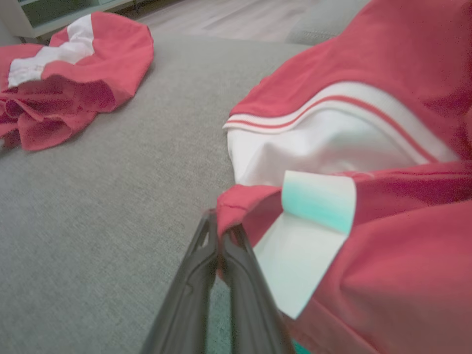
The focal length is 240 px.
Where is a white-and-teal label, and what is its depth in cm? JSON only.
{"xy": [315, 216], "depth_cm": 9.5}
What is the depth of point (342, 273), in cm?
8.5
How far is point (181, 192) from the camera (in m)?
0.154
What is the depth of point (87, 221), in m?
0.155
